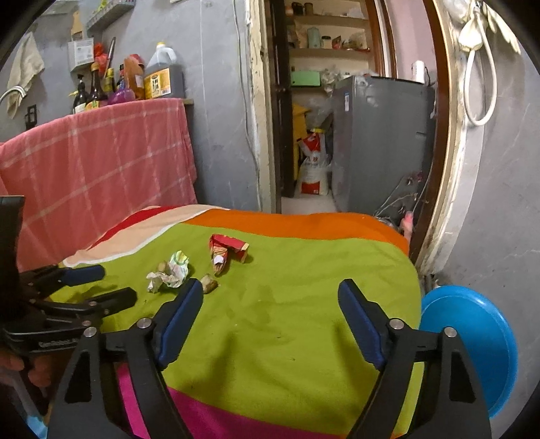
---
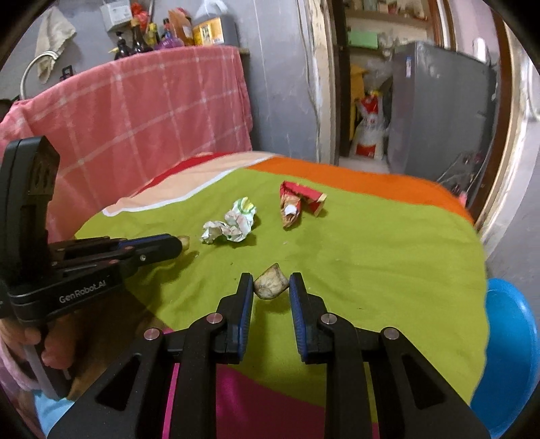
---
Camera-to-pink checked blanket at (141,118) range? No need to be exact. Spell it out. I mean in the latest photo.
twenty-eight centimetres
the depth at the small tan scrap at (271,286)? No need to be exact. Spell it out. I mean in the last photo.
twelve centimetres
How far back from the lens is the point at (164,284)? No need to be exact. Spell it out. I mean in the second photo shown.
sixteen centimetres
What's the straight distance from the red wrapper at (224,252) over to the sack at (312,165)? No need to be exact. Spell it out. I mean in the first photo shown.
one hundred thirty-nine centimetres
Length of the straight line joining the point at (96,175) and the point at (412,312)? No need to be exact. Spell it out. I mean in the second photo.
forty-two centimetres
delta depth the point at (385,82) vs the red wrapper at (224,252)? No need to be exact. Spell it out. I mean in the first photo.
forty-six centimetres
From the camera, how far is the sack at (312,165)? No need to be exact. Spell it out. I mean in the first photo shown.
one hundred forty-eight centimetres
